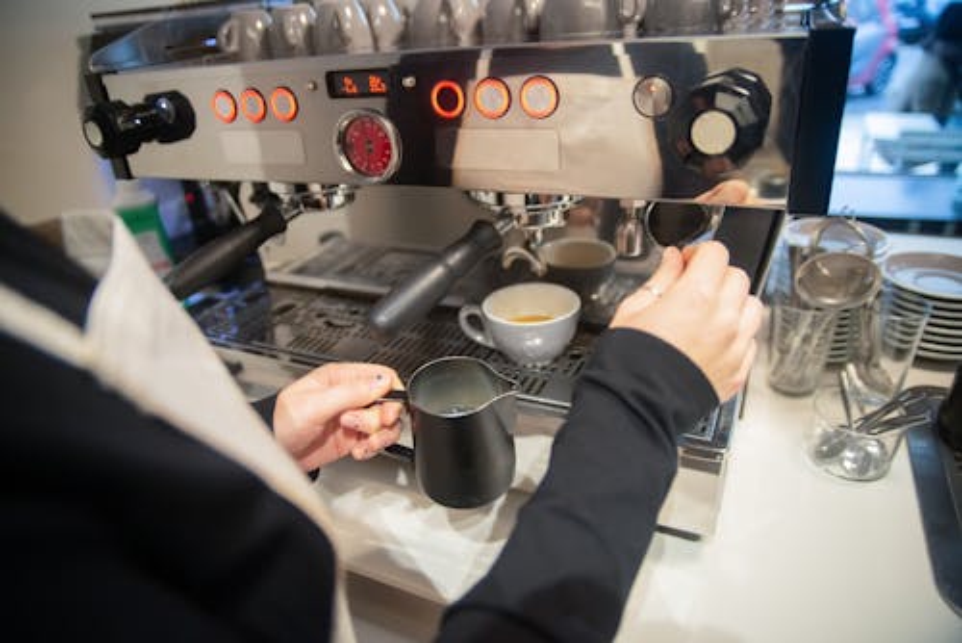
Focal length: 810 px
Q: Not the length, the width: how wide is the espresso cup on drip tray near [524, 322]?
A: roughly 8.1 centimeters
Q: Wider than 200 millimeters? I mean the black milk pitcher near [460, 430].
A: No
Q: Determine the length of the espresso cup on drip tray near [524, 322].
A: I'd say 11.8 centimeters.
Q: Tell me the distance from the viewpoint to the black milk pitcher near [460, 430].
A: Maybe 62.2 centimeters.
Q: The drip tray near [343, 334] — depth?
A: The camera is 89.9 centimeters from the drip tray near [343, 334].
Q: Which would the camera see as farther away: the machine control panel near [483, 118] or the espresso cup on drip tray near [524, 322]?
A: Looks like the espresso cup on drip tray.
